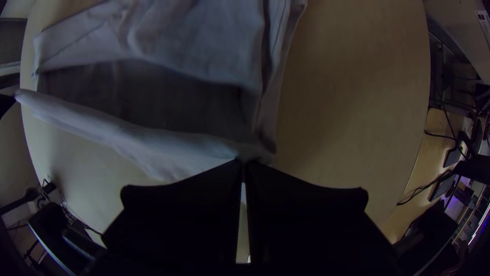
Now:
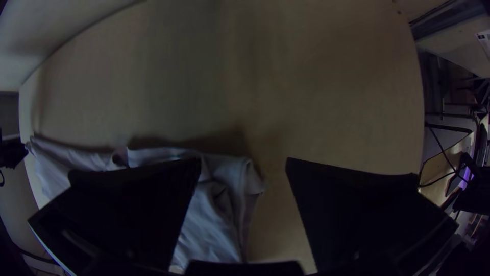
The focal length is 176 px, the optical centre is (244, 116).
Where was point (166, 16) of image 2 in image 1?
out of view
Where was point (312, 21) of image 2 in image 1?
out of view
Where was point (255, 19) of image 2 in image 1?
out of view
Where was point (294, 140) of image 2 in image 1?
out of view
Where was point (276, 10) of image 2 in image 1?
out of view
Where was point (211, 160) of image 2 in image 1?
out of view
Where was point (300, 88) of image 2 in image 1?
out of view
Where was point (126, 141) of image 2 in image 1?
out of view
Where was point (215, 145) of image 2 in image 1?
out of view
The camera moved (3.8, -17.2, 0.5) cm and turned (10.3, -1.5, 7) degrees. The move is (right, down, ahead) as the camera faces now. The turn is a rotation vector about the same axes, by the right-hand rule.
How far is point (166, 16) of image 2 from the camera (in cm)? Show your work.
In image 1: out of view, so can't triangulate
Depth by eye ≈ 17.8 cm
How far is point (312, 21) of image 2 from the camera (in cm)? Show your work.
In image 1: out of view, so can't triangulate
Depth by eye ≈ 17.2 cm
